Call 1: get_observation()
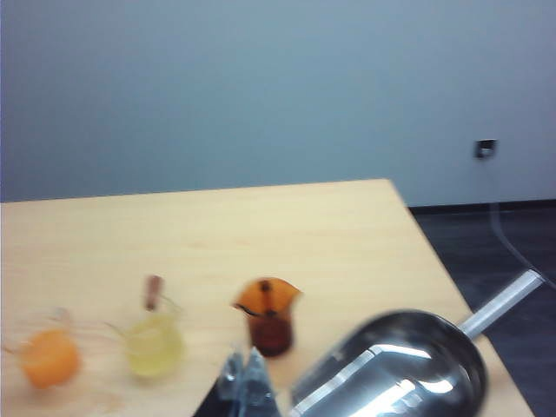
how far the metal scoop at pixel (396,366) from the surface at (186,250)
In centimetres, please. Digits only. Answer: 34.9
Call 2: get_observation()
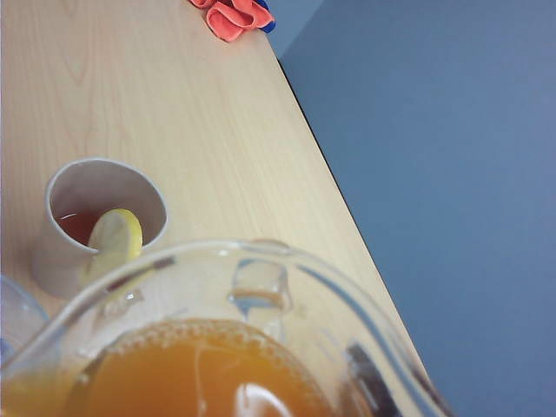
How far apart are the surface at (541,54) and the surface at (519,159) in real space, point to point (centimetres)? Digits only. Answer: 34.2
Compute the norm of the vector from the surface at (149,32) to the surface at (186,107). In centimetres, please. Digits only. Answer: 14.0
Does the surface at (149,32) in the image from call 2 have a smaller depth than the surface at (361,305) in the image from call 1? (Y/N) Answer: N
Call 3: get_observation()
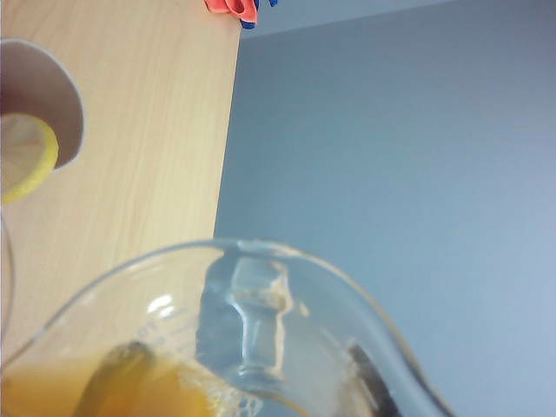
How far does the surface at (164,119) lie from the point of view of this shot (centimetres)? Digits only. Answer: 51.5
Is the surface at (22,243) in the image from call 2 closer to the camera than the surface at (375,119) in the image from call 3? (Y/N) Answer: Y
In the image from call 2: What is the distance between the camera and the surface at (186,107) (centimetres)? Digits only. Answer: 51.8
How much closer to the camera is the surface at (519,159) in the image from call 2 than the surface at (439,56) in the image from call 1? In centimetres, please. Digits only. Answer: 41.5
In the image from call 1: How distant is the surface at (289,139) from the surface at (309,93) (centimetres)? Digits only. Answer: 22.4
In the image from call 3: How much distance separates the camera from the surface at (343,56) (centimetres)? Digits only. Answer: 207.9
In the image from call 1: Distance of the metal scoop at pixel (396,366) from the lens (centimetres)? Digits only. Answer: 36.2
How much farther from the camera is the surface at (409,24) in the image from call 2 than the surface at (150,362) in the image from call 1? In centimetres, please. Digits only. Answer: 129.0
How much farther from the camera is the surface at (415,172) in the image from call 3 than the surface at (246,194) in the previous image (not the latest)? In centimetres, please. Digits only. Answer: 109.7
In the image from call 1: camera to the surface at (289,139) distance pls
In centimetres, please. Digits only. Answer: 181.7
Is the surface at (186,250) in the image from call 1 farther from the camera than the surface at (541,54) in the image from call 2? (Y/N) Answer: N
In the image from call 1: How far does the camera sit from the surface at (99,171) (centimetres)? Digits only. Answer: 186.2
